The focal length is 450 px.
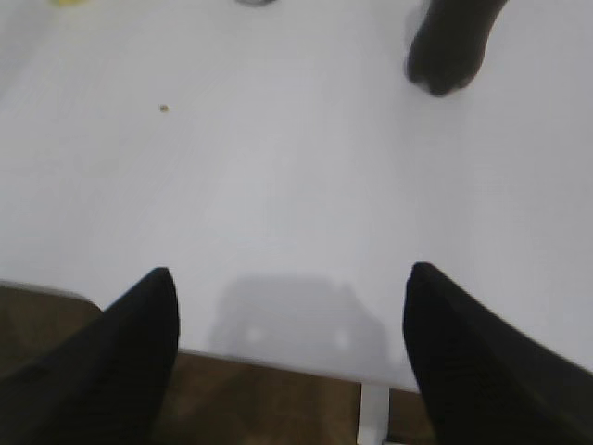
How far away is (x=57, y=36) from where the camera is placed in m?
0.413

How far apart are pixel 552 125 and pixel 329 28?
210mm

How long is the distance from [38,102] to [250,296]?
0.242 meters

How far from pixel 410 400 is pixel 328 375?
51mm

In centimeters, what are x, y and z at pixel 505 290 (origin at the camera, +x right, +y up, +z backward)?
(13.7, -5.6, -30.4)

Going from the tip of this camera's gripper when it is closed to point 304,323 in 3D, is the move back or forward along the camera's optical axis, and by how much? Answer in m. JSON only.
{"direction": "forward", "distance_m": 0.170}

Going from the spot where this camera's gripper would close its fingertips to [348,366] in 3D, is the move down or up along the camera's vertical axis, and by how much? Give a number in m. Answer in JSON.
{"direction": "down", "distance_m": 0.073}

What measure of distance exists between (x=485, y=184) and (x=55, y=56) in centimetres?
37.5

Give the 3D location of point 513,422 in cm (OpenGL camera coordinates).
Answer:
(3.1, -3.1, -6.6)

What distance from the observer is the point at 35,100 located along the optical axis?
374 millimetres

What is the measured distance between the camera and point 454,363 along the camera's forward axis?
90 mm

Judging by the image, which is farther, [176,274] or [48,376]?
[176,274]

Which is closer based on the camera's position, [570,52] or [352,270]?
[352,270]

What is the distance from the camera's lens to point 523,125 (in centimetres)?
37.0

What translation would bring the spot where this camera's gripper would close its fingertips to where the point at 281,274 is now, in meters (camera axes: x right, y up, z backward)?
(-0.011, -0.021, -0.185)

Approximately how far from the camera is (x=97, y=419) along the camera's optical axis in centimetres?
7.6

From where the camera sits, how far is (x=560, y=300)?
30.1 centimetres

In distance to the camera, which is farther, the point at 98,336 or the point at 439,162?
the point at 439,162

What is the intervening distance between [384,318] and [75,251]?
0.211m

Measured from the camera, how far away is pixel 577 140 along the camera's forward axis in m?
0.364

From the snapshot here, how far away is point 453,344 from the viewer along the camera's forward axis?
9.0 centimetres

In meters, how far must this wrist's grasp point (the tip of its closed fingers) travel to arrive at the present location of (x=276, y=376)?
0.179

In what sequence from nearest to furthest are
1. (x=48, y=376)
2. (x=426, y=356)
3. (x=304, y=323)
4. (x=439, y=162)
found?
(x=48, y=376)
(x=426, y=356)
(x=304, y=323)
(x=439, y=162)

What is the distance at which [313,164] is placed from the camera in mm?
348

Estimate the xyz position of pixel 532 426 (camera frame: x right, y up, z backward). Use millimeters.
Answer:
(31, -29, -61)

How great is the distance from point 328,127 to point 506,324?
0.293m

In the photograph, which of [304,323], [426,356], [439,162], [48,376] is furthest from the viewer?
[439,162]
